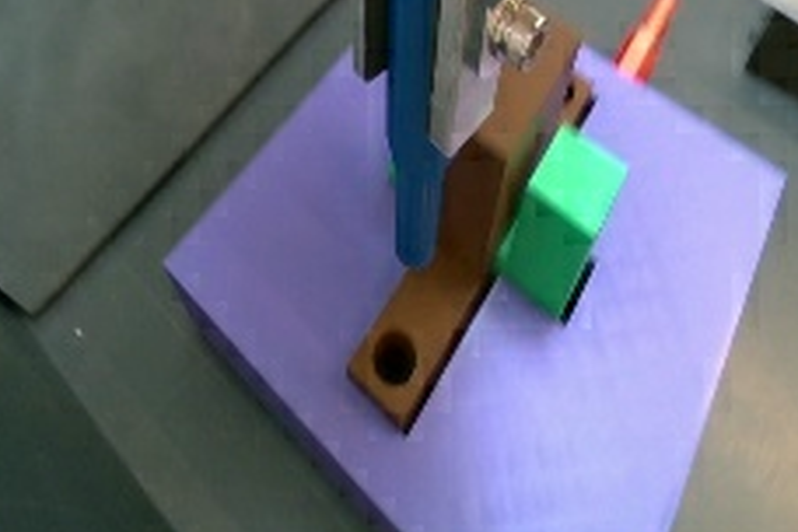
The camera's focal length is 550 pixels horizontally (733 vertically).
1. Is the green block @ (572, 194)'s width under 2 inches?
Yes
